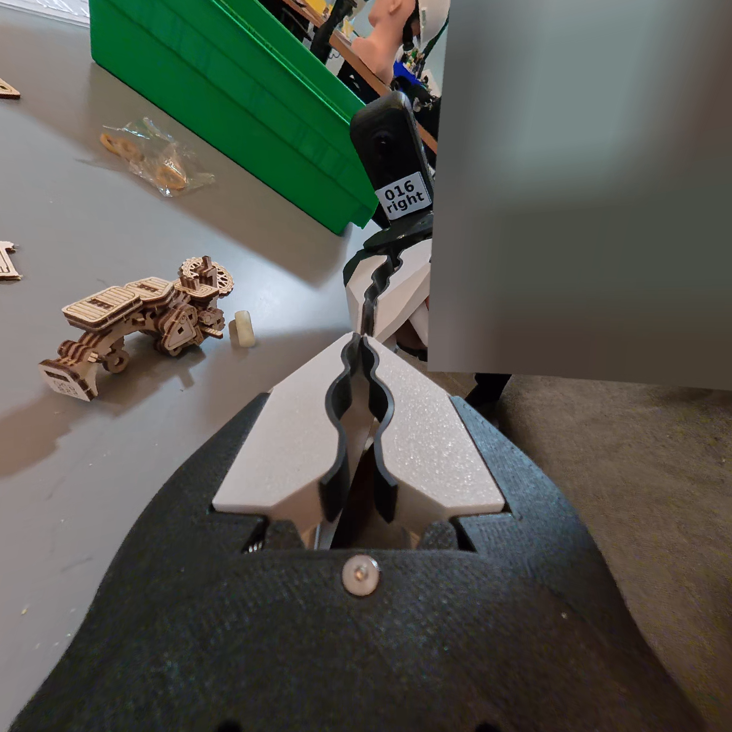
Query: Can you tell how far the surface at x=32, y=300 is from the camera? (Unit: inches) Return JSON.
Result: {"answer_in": 5.6}
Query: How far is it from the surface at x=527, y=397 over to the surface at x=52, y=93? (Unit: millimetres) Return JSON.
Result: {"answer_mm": 398}
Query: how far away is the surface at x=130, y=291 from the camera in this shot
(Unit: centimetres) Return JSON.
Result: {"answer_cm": 13.1}
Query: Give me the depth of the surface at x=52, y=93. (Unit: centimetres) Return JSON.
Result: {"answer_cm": 22.3}
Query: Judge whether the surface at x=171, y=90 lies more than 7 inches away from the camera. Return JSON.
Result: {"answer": true}
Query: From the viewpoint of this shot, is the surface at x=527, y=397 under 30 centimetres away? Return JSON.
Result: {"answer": true}
